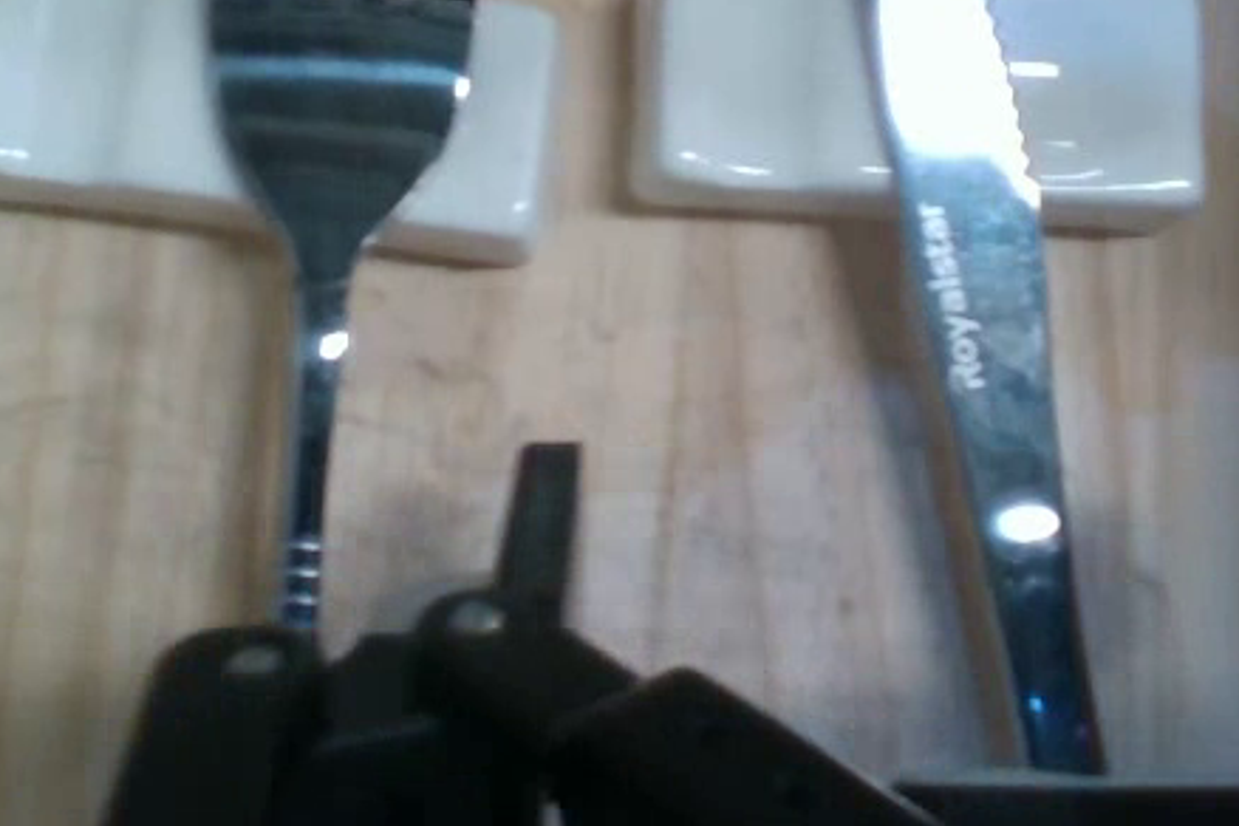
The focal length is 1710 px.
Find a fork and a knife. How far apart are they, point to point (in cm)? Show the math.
Fork: pixel (340, 86), depth: about 20.7 cm
Knife: pixel (971, 199), depth: about 21.6 cm
Offset across the image: about 7.9 cm
Depth offset = 21.6 - 20.7 = 0.9 cm
Distance = sqrt(offset across the image^2 + depth offset^2) = sqrt(7.9^2 + 0.9^2) = 8.0 cm
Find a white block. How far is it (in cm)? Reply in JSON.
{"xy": [77, 94], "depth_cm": 20.7}
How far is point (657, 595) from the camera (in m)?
0.221
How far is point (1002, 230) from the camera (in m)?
0.216
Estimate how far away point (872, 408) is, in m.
0.229
